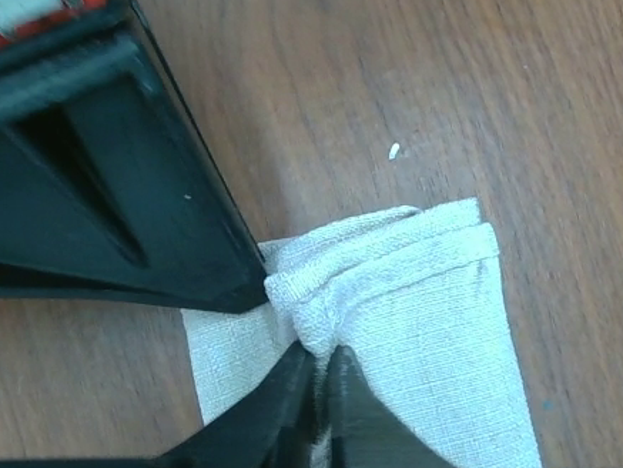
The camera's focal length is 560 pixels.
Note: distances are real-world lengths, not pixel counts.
**Question:** Kindly provide the distance between the spot at pixel column 341, row 26 and the spot at pixel column 170, row 238. Tell me briefly.
**Answer:** The distance is about 0.095 meters.

**Question:** From the camera's point of view, is the spot at pixel column 369, row 7 or the spot at pixel column 170, row 238 farther away? Tell me briefly.
**Answer:** The spot at pixel column 369, row 7 is further.

**Question:** Would you say the spot at pixel column 86, row 380 lies more than 0.1 meters from where the camera is?
**Answer:** Yes

